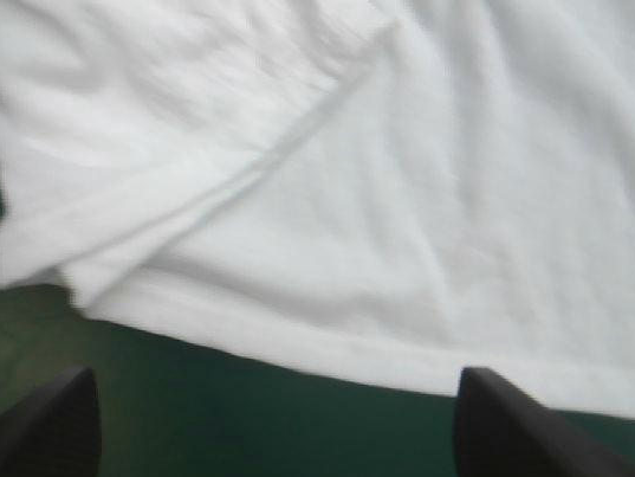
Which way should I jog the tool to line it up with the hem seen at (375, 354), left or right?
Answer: Right
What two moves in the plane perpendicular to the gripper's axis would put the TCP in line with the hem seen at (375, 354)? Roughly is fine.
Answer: 2 in right / 2 in down
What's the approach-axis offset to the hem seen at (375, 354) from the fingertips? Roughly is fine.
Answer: 4 in
